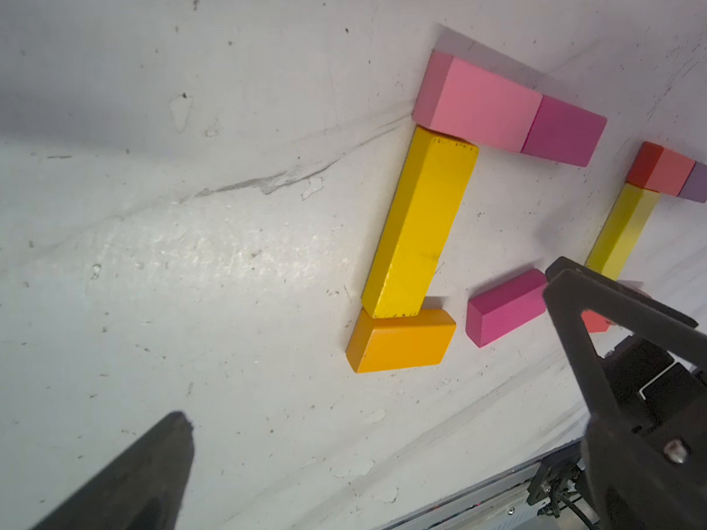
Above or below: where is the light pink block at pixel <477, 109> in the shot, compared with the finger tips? above
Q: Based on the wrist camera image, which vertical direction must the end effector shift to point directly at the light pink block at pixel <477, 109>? up
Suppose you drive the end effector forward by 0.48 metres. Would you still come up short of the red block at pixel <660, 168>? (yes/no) no
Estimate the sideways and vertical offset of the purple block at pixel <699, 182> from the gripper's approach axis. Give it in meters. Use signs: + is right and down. [+0.253, +0.038]
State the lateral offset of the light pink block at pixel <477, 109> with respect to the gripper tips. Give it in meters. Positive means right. +0.038
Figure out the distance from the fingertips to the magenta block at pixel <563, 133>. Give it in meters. 0.171
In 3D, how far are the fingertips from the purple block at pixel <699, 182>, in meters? 0.348
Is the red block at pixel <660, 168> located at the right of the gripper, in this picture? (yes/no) yes
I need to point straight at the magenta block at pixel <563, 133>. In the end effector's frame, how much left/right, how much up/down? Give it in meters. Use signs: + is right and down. [+0.091, -0.028]
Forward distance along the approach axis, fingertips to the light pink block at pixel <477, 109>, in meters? 0.111
